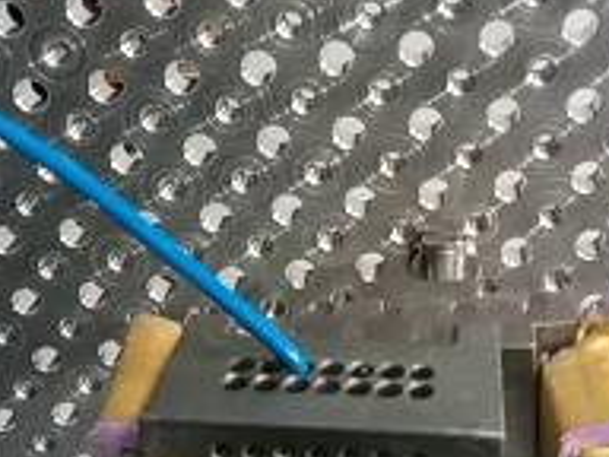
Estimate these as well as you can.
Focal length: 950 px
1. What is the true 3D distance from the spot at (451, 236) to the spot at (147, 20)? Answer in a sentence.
The distance separating the spot at (451, 236) and the spot at (147, 20) is roughly 0.098 m.
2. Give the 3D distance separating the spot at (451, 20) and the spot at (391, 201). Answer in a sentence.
Taking depth into account, the spot at (451, 20) and the spot at (391, 201) are 0.051 m apart.
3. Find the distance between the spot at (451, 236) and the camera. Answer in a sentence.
The range from the camera to the spot at (451, 236) is 0.258 m.
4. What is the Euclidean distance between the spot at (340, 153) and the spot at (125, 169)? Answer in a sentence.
The distance from the spot at (340, 153) to the spot at (125, 169) is 0.058 m.
